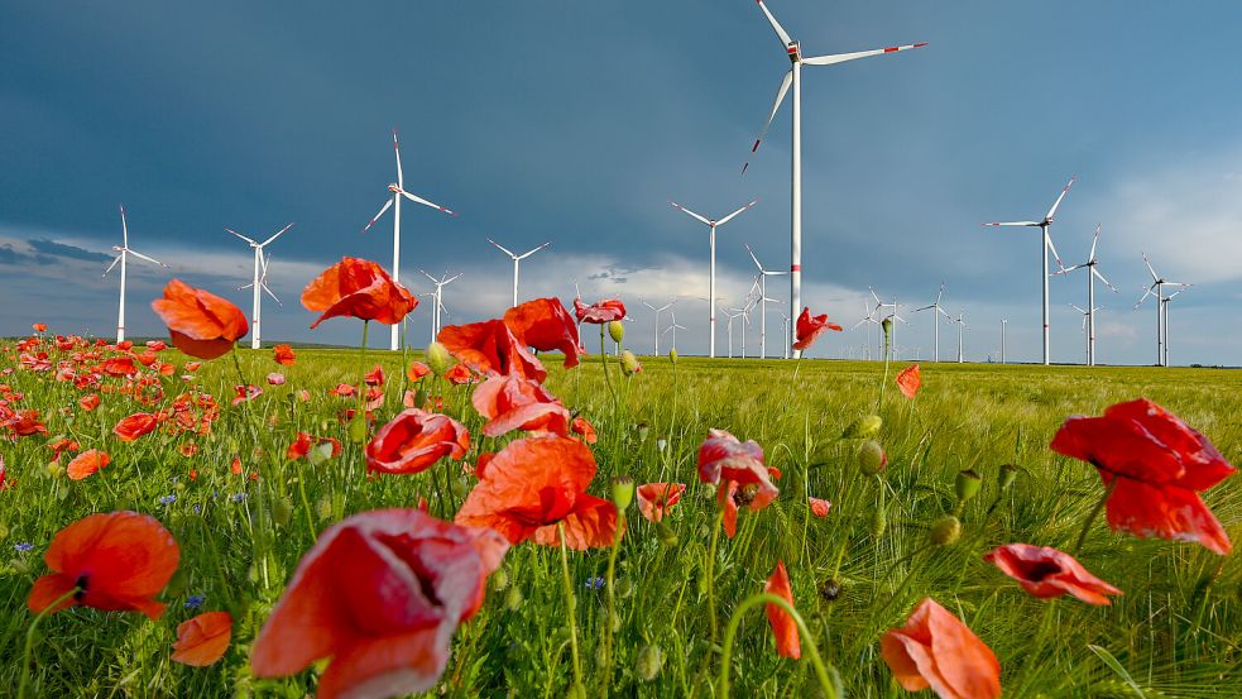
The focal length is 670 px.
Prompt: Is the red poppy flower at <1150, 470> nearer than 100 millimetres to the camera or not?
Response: No

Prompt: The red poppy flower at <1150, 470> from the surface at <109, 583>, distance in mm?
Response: 413

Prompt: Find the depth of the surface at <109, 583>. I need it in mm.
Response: 258

